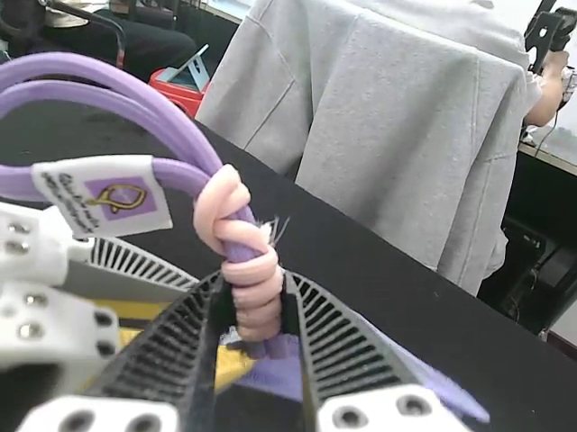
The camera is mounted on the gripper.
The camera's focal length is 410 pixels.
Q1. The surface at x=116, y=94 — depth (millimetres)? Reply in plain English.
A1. The camera is 103 mm from the surface at x=116, y=94.

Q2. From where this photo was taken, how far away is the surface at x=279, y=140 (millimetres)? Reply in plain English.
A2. Roughly 760 mm.

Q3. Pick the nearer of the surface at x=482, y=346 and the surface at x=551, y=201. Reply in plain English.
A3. I'd say the surface at x=482, y=346.

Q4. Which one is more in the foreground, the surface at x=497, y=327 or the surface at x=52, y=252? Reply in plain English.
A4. The surface at x=52, y=252.

